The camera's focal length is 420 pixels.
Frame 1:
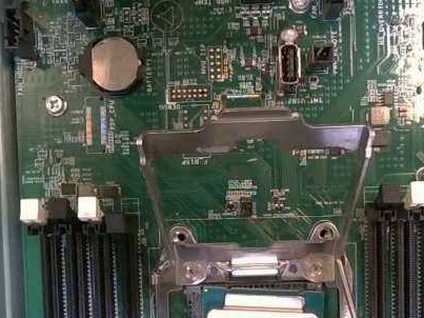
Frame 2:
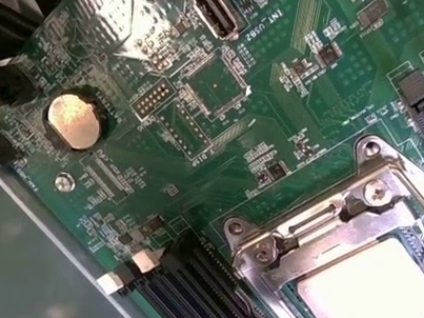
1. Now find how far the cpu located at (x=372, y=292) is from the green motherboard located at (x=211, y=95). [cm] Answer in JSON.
{"value_cm": 9.1}
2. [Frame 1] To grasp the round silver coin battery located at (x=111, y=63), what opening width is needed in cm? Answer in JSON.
{"value_cm": 2.4}
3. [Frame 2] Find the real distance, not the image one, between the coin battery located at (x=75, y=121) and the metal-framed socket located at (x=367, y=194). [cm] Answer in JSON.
{"value_cm": 10.5}
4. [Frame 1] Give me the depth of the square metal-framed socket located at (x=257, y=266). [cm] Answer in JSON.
{"value_cm": 15.7}
